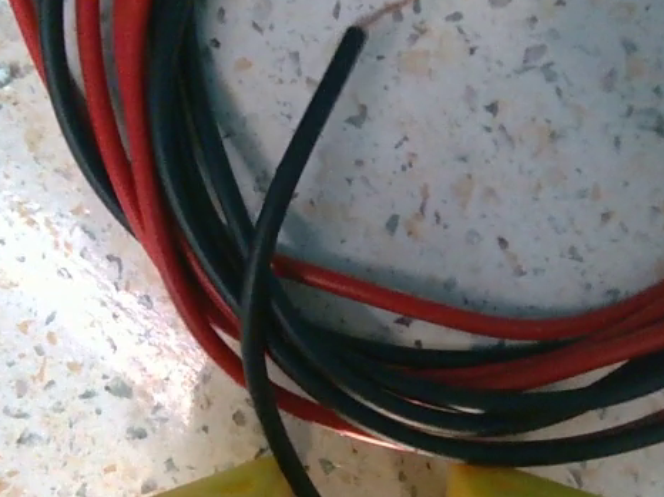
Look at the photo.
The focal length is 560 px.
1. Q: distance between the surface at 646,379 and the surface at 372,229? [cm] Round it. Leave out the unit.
5
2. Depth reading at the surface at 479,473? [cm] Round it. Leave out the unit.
8
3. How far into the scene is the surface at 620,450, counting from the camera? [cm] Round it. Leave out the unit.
8
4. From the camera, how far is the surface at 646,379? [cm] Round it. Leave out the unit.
8
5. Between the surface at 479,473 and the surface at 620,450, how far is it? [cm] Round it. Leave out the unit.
2
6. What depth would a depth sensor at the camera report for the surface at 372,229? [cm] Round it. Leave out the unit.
9
